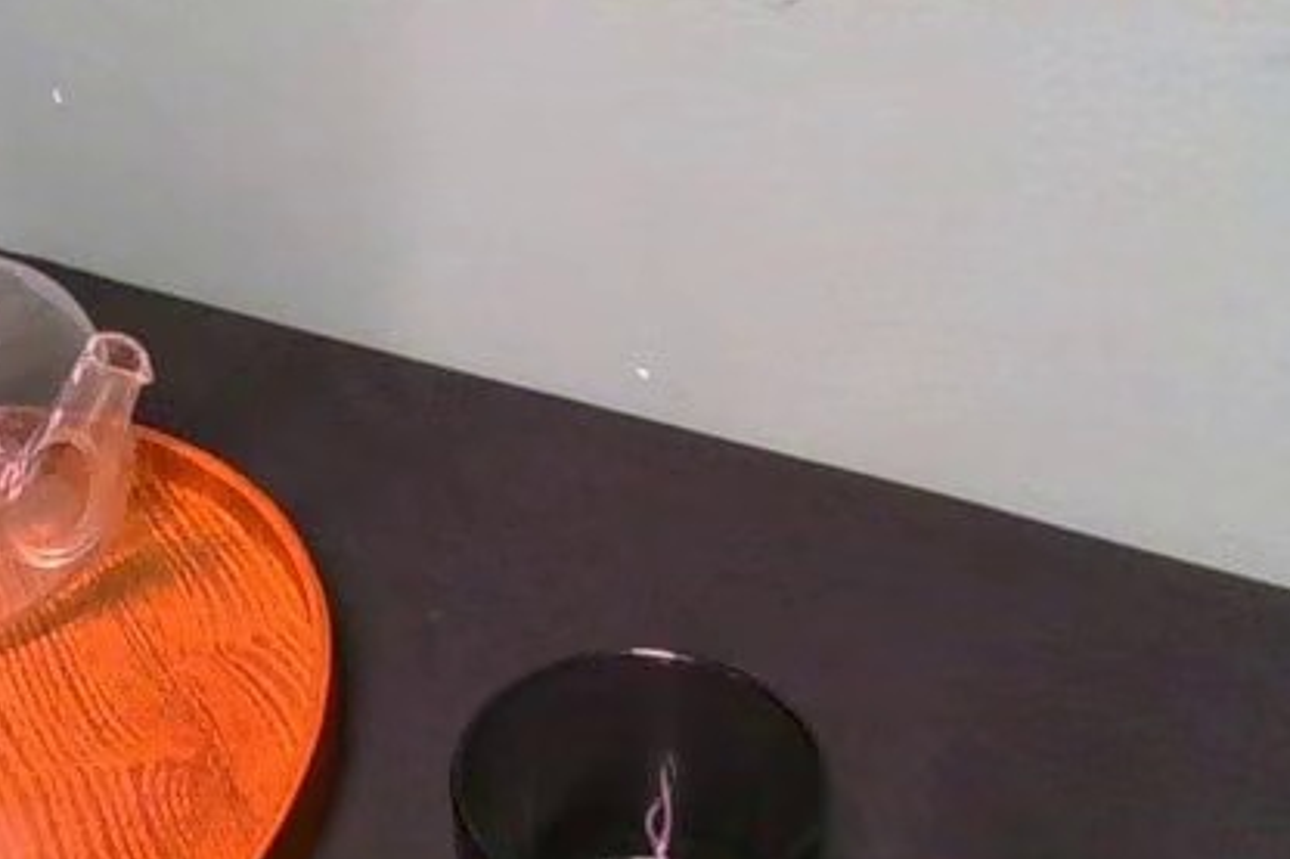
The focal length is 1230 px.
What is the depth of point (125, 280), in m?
0.563
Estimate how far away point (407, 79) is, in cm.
43.3
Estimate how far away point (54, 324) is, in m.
0.324
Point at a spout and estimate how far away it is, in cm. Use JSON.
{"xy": [72, 472], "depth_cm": 29.9}
